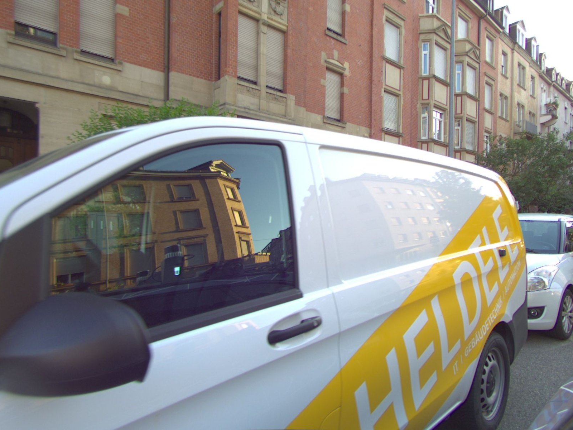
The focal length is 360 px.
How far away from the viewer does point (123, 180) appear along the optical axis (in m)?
1.06

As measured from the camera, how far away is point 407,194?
6.07 ft

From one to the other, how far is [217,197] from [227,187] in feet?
0.44

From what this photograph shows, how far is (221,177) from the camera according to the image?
1.26 m

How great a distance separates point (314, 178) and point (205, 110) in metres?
0.55

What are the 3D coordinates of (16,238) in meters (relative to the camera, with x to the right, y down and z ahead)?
(-1.56, 0.13, 2.05)

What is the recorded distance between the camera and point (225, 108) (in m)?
1.19

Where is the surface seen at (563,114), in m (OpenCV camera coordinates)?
(31.24, -10.90, 39.95)

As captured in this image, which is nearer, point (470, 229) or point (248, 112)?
point (248, 112)

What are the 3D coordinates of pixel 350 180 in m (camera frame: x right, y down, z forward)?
(0.29, -0.16, 1.65)

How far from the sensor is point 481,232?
7.95ft

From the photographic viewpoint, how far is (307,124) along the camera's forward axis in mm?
1554

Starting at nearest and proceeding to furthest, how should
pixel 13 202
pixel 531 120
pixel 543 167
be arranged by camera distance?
pixel 13 202 → pixel 543 167 → pixel 531 120

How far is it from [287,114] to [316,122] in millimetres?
200

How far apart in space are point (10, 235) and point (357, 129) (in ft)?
6.65

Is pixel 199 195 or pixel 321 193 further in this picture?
pixel 321 193

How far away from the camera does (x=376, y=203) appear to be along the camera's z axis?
1738mm

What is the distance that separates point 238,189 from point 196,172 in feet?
0.70

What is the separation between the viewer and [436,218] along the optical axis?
6.76ft

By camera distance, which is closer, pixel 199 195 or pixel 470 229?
pixel 199 195

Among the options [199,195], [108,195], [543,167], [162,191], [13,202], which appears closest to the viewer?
[108,195]

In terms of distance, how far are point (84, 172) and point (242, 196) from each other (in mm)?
472

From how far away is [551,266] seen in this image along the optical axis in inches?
169
